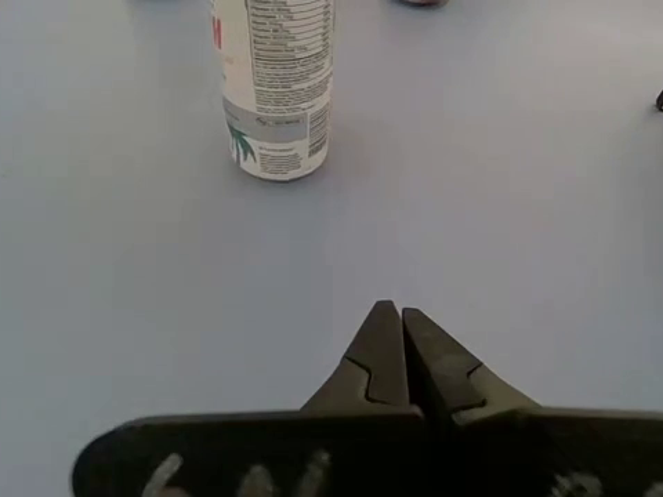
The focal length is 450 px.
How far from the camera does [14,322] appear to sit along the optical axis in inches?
7.84

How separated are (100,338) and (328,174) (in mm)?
143

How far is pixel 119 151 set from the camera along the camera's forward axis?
0.27m

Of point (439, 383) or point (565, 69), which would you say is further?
point (565, 69)

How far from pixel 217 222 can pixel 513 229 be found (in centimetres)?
16.1

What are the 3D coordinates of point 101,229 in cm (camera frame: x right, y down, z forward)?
(-11.5, -0.9, 23.2)

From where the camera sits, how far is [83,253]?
0.22 metres

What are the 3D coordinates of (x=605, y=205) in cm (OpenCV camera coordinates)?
(16.7, -2.7, 26.2)

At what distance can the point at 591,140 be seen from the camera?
300 millimetres

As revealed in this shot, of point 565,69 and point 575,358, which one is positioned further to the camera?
point 565,69

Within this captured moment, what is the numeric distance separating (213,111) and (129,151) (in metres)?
0.06

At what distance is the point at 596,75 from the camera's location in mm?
354

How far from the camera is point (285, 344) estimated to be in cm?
19.8

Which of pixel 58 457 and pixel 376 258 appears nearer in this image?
pixel 58 457

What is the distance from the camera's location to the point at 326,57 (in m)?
0.21

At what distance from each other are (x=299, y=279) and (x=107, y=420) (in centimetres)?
9.7

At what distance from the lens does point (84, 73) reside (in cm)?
31.1
